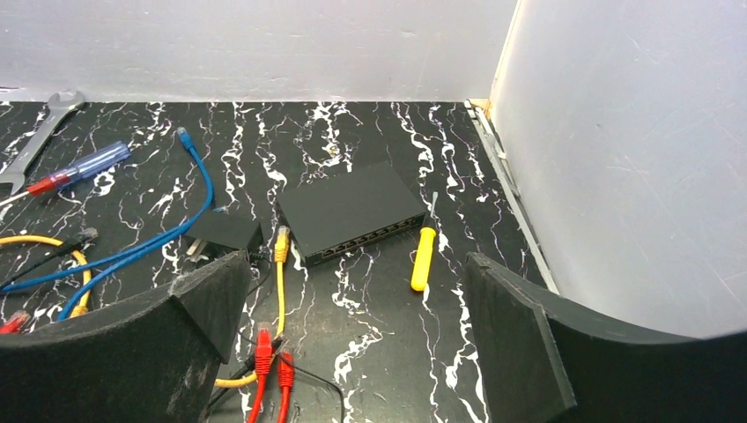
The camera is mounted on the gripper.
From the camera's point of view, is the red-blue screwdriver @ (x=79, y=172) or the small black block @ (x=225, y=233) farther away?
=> red-blue screwdriver
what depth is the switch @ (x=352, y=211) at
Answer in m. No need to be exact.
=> 0.46
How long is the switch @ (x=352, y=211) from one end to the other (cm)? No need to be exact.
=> 16
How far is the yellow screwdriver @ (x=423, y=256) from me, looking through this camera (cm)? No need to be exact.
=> 44
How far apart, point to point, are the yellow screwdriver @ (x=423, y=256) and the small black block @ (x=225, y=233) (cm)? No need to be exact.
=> 22
